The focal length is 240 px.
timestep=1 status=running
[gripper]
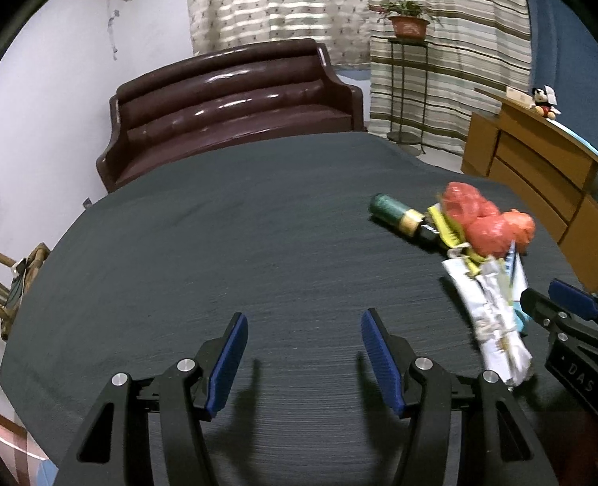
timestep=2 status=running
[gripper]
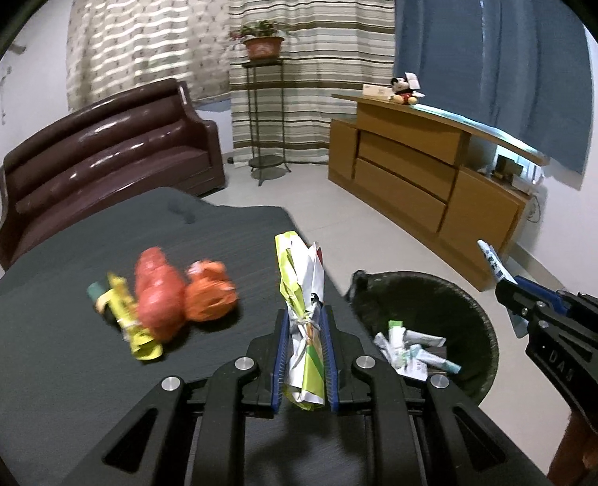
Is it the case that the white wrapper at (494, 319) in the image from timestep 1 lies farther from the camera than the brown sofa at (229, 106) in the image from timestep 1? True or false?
false

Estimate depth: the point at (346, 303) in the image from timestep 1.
15.9 cm

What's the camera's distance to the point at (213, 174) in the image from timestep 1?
35.7 cm

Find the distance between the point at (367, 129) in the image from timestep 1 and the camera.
199.6 cm

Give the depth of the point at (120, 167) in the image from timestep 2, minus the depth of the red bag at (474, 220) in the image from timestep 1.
122.1 cm

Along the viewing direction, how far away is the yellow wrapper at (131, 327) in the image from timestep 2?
14.8 cm

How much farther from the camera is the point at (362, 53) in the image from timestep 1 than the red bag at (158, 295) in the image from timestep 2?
140.0 cm

